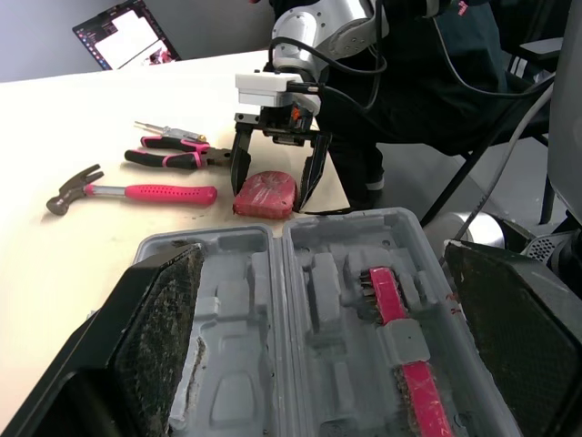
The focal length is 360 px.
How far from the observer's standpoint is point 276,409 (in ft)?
0.671

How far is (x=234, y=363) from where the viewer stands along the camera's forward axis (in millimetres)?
228

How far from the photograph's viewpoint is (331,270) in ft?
0.903

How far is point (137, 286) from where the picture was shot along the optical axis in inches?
2.73

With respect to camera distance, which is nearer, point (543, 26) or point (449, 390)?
point (449, 390)

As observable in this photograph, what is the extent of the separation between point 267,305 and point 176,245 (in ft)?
0.350

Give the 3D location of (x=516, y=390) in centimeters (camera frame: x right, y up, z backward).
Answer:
(4.6, -3.4, -7.3)

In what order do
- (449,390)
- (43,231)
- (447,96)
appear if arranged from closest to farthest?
1. (449,390)
2. (43,231)
3. (447,96)

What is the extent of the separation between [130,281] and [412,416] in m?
0.195

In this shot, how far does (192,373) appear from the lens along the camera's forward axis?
22.4 cm

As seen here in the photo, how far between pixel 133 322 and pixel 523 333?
0.073 m

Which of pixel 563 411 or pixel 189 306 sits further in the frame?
pixel 189 306

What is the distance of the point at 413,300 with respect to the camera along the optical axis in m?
0.252

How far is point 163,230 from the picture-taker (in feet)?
1.115

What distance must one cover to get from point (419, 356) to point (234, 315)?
12.5 centimetres

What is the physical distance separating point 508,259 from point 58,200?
414mm

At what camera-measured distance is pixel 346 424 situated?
0.202 m

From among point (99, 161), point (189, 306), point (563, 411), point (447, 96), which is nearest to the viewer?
point (563, 411)

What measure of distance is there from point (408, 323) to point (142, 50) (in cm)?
95.7

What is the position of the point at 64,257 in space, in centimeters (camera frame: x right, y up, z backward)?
(-21.3, -3.2, -32.6)

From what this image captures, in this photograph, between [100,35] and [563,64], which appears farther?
[100,35]

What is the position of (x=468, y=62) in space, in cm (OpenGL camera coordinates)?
(37.0, 33.9, -74.5)

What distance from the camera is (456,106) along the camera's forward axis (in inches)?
30.99
